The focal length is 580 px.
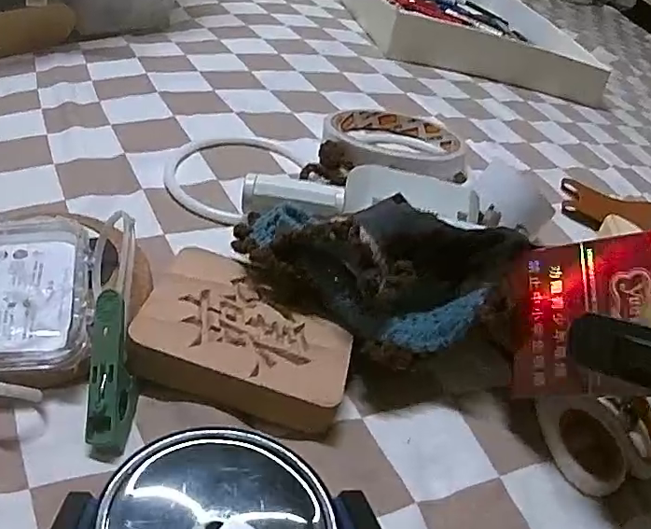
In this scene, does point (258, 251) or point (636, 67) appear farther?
point (636, 67)

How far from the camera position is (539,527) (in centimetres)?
17.7

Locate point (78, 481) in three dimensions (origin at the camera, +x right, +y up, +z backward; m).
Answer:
(-0.074, -0.065, -0.153)

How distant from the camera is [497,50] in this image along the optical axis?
0.534 m

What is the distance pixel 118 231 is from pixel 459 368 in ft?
0.510

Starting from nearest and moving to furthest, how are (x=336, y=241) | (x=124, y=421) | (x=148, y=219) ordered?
(x=124, y=421) < (x=336, y=241) < (x=148, y=219)

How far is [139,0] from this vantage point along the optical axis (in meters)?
0.465

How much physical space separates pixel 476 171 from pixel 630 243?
0.635 feet

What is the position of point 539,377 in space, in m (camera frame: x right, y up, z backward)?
(0.081, -0.038, -0.201)

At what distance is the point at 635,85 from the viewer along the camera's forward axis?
0.754m

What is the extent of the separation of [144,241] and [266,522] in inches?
6.80

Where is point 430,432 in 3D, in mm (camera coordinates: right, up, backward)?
(39, -59, -200)

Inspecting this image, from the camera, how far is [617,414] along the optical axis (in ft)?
0.684

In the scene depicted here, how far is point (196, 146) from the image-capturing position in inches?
12.42

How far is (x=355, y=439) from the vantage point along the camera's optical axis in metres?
0.190

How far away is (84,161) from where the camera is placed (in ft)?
0.950

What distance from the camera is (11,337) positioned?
0.171m

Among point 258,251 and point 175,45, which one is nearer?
point 258,251

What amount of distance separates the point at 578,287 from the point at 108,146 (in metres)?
0.251

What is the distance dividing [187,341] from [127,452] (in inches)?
1.64

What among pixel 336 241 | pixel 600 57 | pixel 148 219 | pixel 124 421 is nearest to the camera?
pixel 124 421

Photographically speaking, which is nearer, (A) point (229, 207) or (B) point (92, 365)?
(B) point (92, 365)
